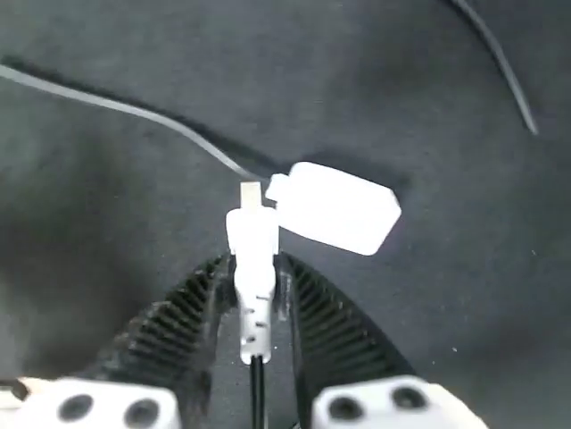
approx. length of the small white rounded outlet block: 2.3 inches
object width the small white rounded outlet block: 1.3 inches
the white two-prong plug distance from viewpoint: 4.6 inches
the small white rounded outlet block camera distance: 7.0 inches
